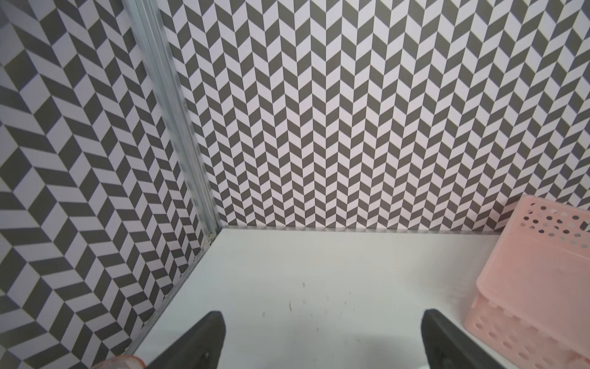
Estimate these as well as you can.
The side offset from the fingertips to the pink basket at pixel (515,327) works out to 22 centimetres to the right.
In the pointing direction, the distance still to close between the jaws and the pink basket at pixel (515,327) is 8 centimetres.
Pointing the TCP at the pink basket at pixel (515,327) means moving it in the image down.
